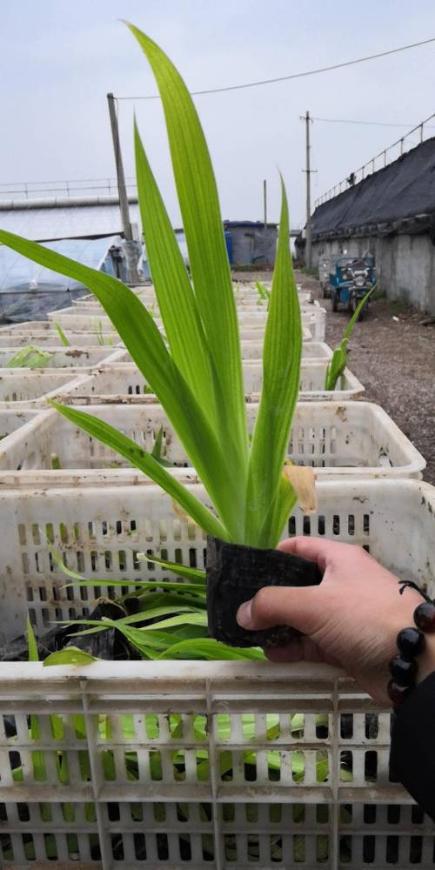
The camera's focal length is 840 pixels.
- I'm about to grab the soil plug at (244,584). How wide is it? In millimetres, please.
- Just about 95mm.
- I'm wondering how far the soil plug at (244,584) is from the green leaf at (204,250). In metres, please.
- 0.286m or so.
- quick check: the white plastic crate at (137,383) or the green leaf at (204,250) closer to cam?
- The green leaf is nearer the lens.
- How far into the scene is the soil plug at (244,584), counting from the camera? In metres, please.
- 0.729m from the camera.
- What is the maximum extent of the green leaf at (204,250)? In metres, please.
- Around 0.401m, longest side.
